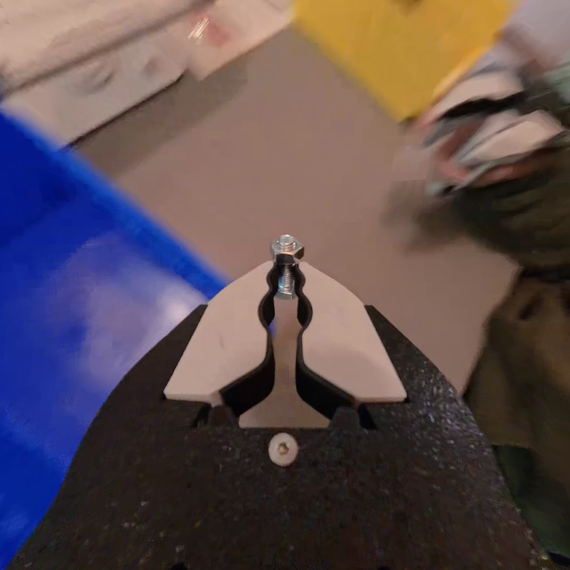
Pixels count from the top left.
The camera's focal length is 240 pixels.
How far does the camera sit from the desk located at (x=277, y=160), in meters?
Approx. 0.333 m
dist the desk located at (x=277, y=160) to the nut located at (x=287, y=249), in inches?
Approx. 10.2 in
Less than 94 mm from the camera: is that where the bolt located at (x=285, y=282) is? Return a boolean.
False
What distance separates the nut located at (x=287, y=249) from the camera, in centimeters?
Approx. 12.6 cm
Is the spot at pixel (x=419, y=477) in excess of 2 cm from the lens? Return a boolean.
True
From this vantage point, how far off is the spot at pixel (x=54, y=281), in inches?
Approx. 9.6 in
